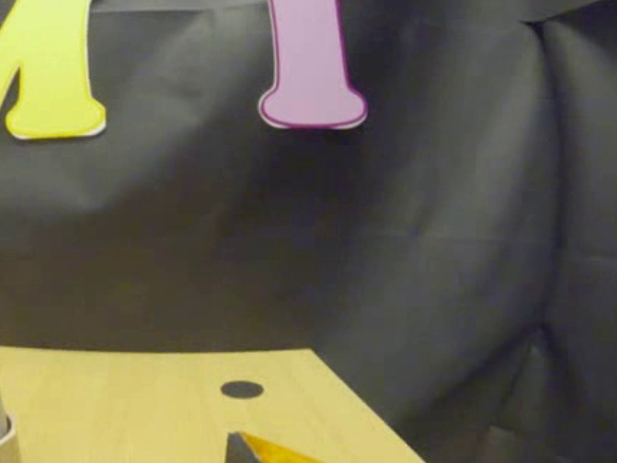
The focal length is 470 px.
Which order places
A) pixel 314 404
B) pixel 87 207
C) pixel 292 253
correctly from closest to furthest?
pixel 314 404, pixel 87 207, pixel 292 253

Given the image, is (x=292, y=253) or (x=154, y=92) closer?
(x=154, y=92)

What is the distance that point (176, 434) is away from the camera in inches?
15.86

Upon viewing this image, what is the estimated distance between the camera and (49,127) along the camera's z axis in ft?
1.800

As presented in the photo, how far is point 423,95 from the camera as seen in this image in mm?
661

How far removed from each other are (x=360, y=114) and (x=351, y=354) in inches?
15.24

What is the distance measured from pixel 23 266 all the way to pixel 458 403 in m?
0.752

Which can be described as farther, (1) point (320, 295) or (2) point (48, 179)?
(1) point (320, 295)

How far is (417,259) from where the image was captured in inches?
26.75

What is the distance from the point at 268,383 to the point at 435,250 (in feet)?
1.063

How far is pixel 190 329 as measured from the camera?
2.086ft

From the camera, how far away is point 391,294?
67.9 cm

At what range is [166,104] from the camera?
1.896ft

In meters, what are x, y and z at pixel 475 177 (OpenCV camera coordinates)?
(0.270, -0.090, 0.686)

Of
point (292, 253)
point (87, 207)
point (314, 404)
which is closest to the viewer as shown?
point (314, 404)

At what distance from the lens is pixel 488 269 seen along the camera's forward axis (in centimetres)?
70.1

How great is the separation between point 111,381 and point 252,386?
7.02 inches

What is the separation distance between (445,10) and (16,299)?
0.860 metres

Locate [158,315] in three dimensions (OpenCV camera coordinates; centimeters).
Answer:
(-20.8, 13.7, 62.0)

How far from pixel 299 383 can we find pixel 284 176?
30.5 cm

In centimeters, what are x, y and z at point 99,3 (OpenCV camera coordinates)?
(-27.0, -38.9, 55.5)

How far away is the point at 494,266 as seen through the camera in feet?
2.301
